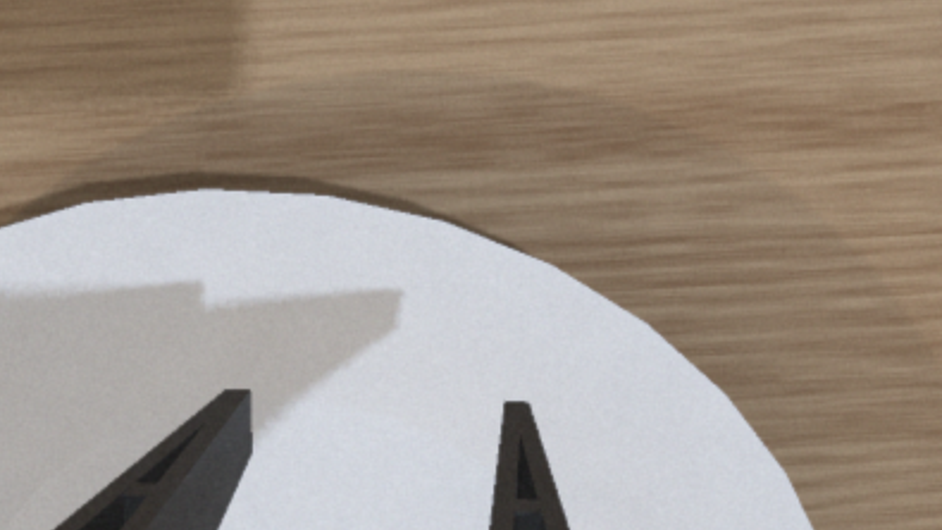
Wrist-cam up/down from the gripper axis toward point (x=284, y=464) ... Down.
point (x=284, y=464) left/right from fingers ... Left: 0.03 m.
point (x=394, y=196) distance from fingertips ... 0.08 m.
